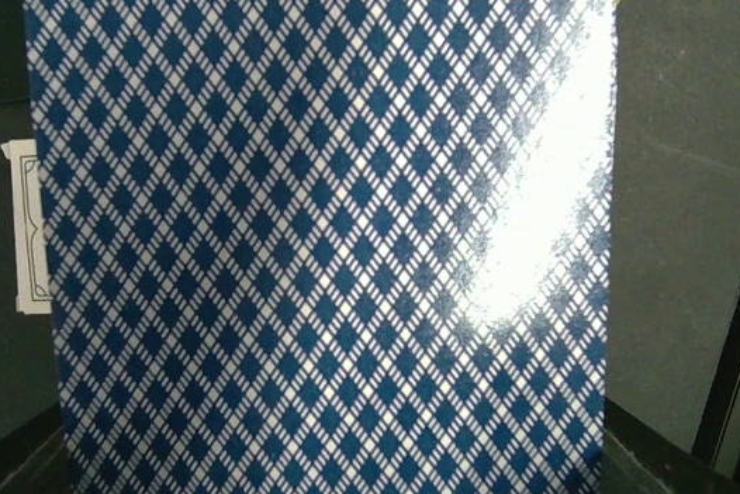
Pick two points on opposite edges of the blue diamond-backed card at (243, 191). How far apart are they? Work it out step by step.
Actual size ≈ 6.4 cm
Edge pixels: (42, 191), (608, 191)
Size in the image = 608 - 42 = 566 px
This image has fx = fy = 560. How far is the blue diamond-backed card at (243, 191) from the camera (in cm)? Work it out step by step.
Depth = focal length · actual size / size in the image = 560 · 6.4 / 566 = 6.3 cm
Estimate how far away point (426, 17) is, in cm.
6.0
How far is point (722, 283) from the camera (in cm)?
19.9
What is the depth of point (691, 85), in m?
0.196
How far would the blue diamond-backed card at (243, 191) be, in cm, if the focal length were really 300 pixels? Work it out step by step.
Depth = focal length · actual size / size in the image = 300 · 6.4 / 566 = 3.4 cm
